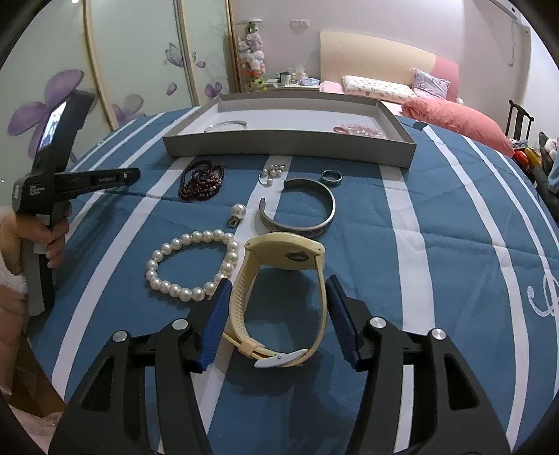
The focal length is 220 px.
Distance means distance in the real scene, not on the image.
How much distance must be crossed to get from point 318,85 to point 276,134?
1901 millimetres

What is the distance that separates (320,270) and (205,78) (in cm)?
185.2

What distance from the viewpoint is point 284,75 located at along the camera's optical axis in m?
1.653

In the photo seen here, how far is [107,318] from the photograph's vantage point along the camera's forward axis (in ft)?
0.387

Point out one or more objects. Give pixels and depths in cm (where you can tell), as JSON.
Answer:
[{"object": "dark red bead strand", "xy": [203, 180]}, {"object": "cream watch", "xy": [286, 250], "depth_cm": 11.7}, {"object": "pearl bracelet", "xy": [188, 266]}, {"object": "silver cuff", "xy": [303, 210], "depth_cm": 18.2}, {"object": "ring", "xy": [332, 176]}, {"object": "tray", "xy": [280, 152], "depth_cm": 24.0}]

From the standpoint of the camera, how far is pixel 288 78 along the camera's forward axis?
64.50 inches

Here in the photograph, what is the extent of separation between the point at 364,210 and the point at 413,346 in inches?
5.25

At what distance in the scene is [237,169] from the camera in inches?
9.08

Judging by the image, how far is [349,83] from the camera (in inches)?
54.97

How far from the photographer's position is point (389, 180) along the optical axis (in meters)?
0.206

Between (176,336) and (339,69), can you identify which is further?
(339,69)

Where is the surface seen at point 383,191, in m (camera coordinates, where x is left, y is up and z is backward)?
(-0.104, 0.036, -0.195)

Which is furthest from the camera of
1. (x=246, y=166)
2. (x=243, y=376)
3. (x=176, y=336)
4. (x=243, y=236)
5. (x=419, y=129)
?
(x=419, y=129)

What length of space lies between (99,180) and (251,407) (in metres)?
0.211

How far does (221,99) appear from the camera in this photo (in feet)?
1.232

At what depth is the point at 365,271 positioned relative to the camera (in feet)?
0.459

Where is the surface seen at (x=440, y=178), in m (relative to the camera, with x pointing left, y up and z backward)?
(-0.202, 0.061, -0.210)
